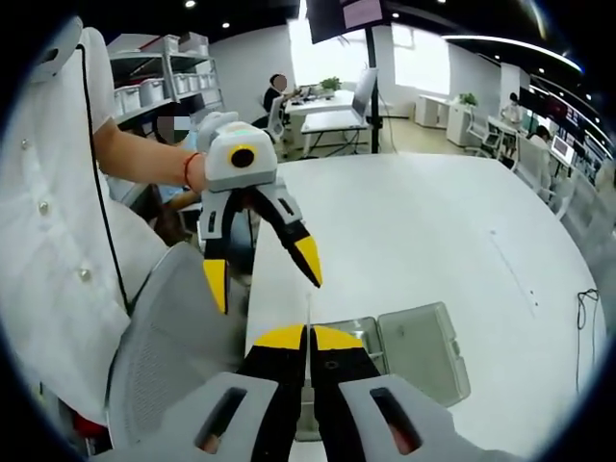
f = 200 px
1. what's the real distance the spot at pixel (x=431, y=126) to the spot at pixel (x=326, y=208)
approx 457.8 cm
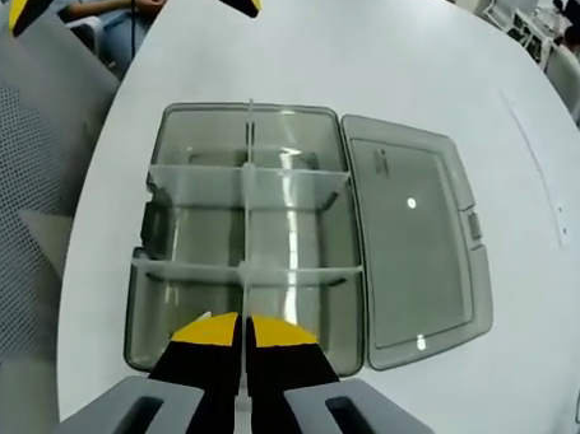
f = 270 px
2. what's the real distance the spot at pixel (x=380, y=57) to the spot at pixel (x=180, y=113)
approx 26.4 cm
